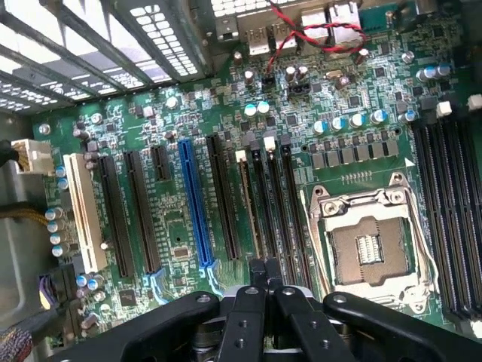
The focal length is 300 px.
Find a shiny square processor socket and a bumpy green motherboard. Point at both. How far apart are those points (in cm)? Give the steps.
Shiny square processor socket: pixel (373, 250), depth ≈ 21.0 cm
Bumpy green motherboard: pixel (177, 219), depth ≈ 21.9 cm
Gap in the image plane ≈ 14.2 cm
Depth gap = 21.9 - 21.0 = 0.9 cm
Straight-line distance = √(gap in the image plane² + depth gap²) = √(14.2² + 0.9²) = 14.2 cm
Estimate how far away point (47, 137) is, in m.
0.222
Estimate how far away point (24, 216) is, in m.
0.208
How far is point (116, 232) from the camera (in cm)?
21.4
